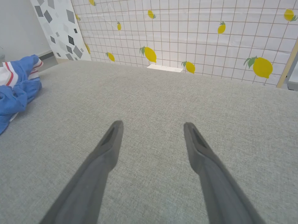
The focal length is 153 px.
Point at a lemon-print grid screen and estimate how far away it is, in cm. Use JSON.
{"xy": [197, 30], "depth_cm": 66.7}
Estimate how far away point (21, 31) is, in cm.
142.4
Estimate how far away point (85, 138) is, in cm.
19.8
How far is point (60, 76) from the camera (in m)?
0.388
